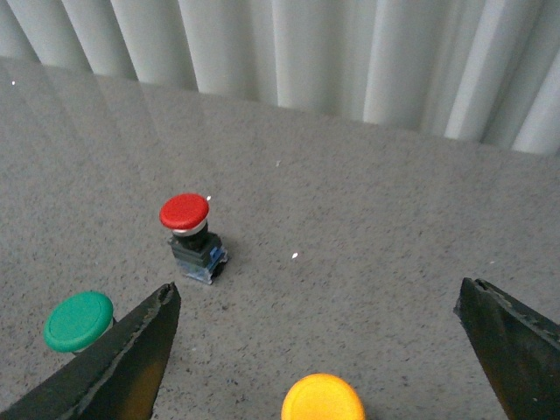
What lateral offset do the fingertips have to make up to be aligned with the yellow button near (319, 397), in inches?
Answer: From here, 0.4 inches right.
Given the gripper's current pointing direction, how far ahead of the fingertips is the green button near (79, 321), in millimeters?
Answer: Looks like 63 millimeters.
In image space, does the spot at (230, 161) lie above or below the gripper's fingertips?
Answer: In the camera image, the spot at (230, 161) is above the gripper's fingertips.
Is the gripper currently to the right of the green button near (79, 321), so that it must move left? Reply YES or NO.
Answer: YES
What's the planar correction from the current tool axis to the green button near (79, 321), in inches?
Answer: The gripper should go 4.8 inches left and 3.2 inches down.
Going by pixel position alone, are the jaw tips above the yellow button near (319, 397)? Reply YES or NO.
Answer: YES.
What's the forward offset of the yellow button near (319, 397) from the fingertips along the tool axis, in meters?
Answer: It's 0.022 meters.
